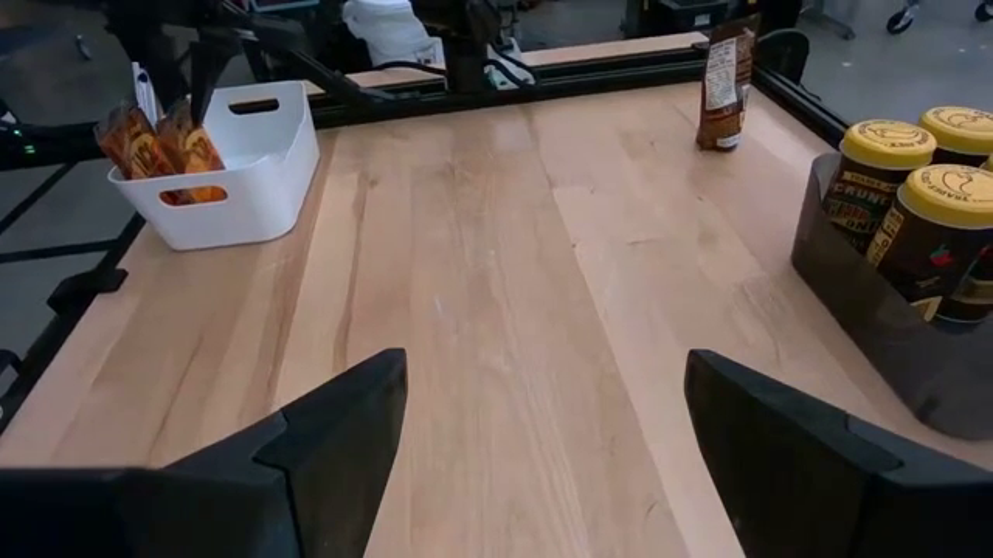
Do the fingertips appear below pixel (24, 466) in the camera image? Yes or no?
no
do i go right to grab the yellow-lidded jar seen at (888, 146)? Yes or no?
yes
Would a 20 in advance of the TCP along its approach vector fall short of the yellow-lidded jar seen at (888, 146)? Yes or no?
no
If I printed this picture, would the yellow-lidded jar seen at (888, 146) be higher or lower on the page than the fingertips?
higher
